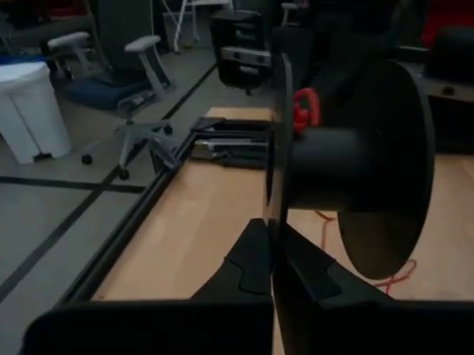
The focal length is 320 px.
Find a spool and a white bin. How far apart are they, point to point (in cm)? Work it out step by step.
Spool: pixel (351, 168), depth: about 11.0 cm
White bin: pixel (12, 88), depth: about 188.9 cm
Gap in the image plane: about 152.3 cm
Depth gap = 188.9 - 11.0 = 177.9 cm
Straight-line distance = sqrt(gap in the image plane^2 + depth gap^2) = sqrt(152.3^2 + 177.9^2) = 234.2 cm
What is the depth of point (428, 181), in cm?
9.2
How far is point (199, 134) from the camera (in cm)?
63.6
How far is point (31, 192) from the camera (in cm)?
189.6
